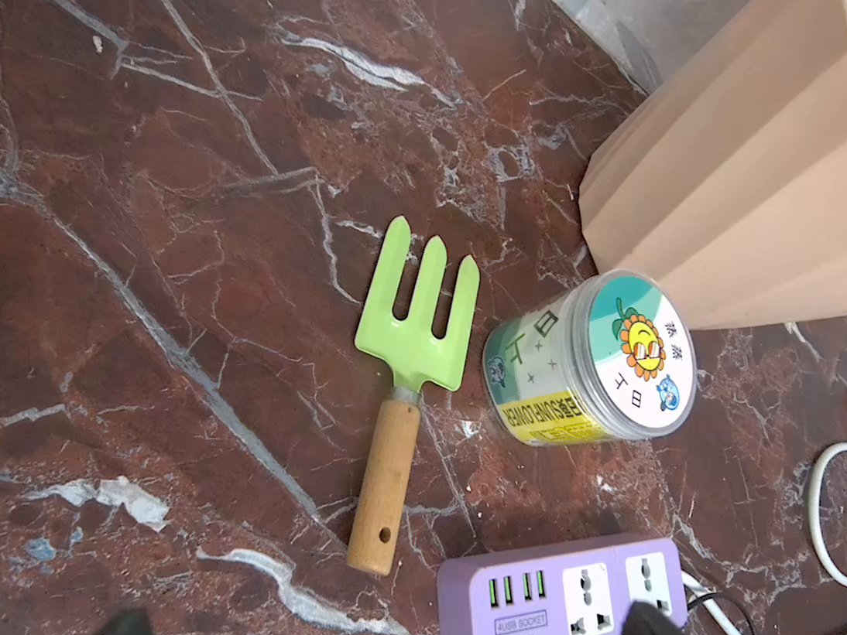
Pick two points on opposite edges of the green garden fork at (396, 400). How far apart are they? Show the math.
Actual size ≈ 18.7 cm
Opposite edges: (351, 566), (441, 239)
Apparent size = √((441 - 351)² + (566 - 239)²) = 339 px
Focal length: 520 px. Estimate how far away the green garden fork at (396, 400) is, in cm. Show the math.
Distance from the camera = focal length × actual size / apparent size = 520 × 18.7 / 339 = 28.7 cm
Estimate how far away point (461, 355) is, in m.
0.316
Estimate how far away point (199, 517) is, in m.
0.240
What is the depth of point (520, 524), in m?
0.317
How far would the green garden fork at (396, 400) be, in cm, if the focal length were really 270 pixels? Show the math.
Distance from the camera = focal length × actual size / apparent size = 270 × 18.7 / 339 = 14.9 cm
